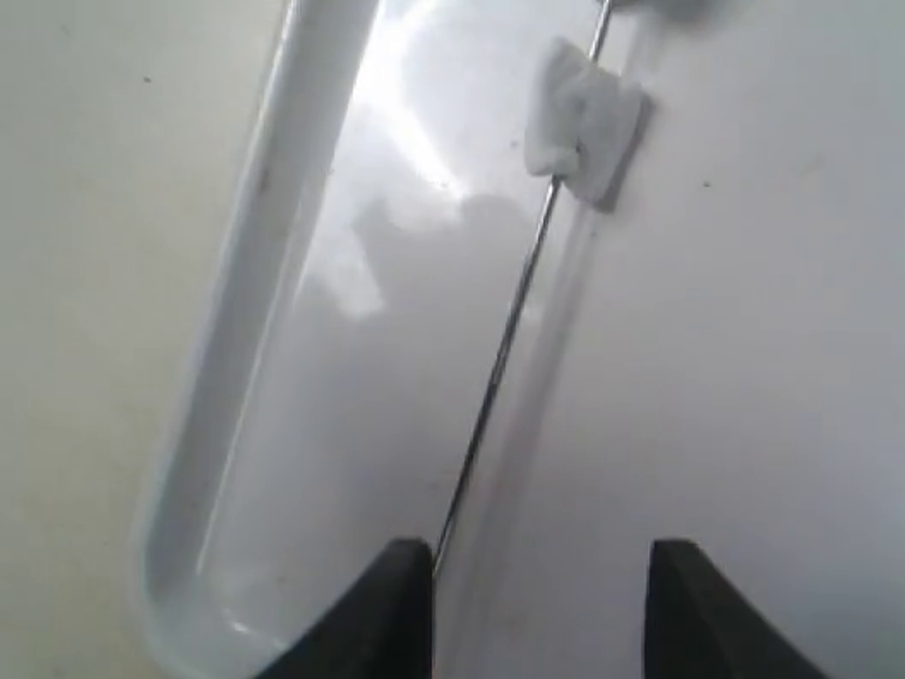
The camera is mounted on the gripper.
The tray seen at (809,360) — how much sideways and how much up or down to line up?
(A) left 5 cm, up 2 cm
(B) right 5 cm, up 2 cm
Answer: B
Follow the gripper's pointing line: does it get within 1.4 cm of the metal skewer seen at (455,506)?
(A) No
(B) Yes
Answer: A
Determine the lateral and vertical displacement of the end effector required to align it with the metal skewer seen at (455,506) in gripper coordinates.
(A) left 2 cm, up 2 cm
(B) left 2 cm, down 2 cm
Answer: B
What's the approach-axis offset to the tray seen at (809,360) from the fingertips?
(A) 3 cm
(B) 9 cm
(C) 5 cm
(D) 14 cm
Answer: C
